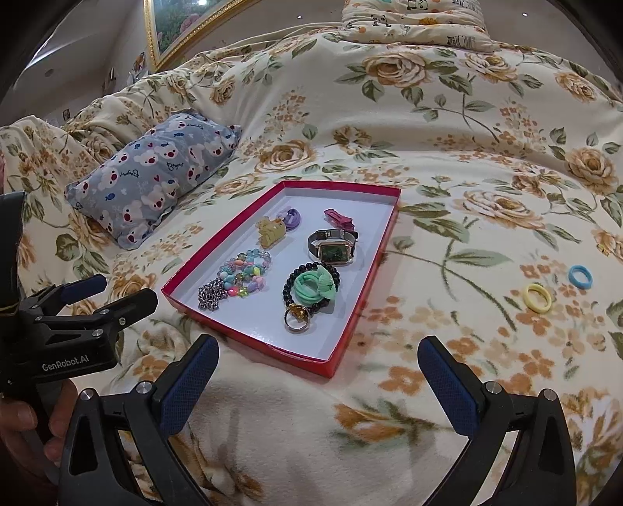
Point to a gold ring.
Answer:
[297, 317]

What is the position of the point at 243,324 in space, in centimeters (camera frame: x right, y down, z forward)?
(-7.0, 5.6, 22.2)

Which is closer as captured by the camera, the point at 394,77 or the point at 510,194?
the point at 510,194

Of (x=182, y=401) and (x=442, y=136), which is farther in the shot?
(x=442, y=136)

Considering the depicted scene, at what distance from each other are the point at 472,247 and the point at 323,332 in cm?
20.5

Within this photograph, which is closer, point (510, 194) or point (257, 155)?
point (510, 194)

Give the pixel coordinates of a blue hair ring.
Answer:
(580,276)

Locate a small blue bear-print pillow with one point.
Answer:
[155,171]

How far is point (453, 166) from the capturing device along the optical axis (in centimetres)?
41.8

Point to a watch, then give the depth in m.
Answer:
[334,249], 0.257 m

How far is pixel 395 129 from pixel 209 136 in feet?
1.894

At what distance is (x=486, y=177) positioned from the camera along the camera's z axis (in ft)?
1.219

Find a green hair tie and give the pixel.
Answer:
(313, 286)

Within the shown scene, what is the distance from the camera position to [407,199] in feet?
1.208

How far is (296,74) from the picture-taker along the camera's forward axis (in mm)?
526

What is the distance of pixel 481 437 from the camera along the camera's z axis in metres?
0.044

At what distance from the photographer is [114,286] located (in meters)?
0.360

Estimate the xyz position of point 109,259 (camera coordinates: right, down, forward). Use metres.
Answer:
(-0.536, -0.020, 0.450)

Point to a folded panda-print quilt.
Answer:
(416,23)

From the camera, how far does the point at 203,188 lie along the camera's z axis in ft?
2.178

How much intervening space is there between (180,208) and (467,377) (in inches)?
28.63

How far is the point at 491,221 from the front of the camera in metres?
0.271
